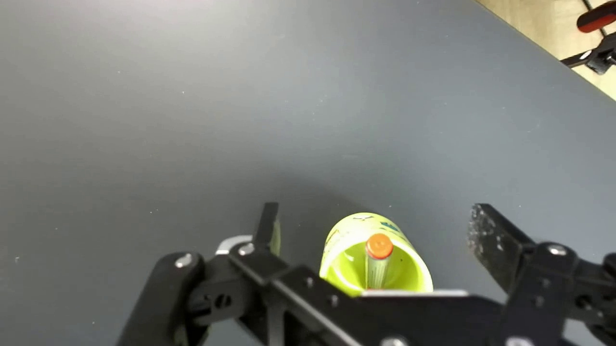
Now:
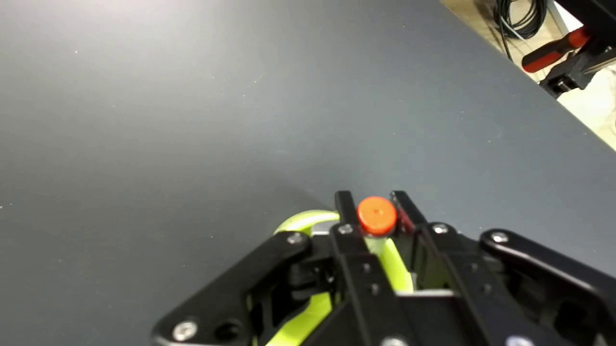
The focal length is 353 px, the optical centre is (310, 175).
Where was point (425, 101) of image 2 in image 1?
[468, 101]
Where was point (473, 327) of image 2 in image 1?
on the gripper
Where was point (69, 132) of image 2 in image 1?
[187, 154]
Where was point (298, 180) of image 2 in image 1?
[362, 177]
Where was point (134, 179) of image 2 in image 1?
[239, 186]
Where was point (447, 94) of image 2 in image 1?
[489, 93]
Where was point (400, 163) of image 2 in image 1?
[447, 157]
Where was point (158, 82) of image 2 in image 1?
[246, 109]
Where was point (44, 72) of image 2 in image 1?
[163, 111]
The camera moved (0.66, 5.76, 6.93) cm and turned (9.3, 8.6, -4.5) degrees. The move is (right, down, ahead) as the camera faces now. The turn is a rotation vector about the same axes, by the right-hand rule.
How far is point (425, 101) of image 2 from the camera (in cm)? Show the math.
Match in image 1: (468, 101)
Lens distortion: small
Corrected for the turn = (468, 101) rotated by (-9.3, -8.6, 4.5) degrees = (409, 171)
Disparity in y = 171 - 101 = 70 px
Pixels from centre = 171 - 175 = -4 px
Depth = (focal length · move down - pixels from centre · move ahead) / disparity = (353 · 5.76 - (-4) · 6.93) / 70 = (2033.28 - (-27.72)) / 70 = 2061 / 70 = 29.4 cm
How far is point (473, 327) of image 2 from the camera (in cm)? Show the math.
Match in image 1: it moves with the camera, so can't triangulate
Depth ≈ 8.0 cm
